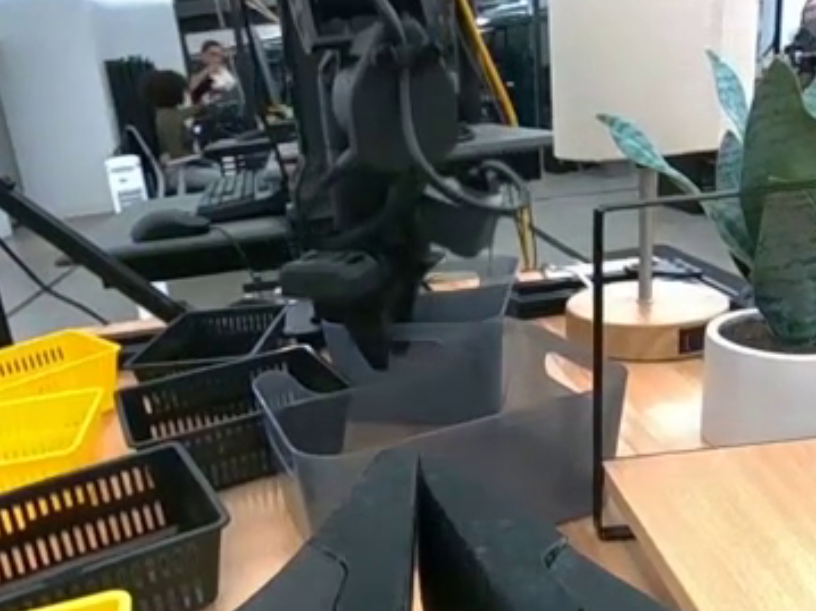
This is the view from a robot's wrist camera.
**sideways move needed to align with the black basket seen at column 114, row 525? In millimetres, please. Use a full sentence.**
To line the gripper up with the black basket seen at column 114, row 525, it needs to move 152 millimetres left.

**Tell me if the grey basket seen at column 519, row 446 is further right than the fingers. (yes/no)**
yes

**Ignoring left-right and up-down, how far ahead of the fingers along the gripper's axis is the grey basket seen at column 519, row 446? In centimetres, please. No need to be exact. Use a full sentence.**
The axial distance from the jaws to the grey basket seen at column 519, row 446 is 25 centimetres.

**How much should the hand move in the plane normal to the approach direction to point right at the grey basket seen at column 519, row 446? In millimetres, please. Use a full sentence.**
The sideways and vertical offset from the gripper's axis to the grey basket seen at column 519, row 446 is 79 millimetres right and 128 millimetres down.

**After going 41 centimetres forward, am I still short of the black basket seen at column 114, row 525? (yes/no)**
no

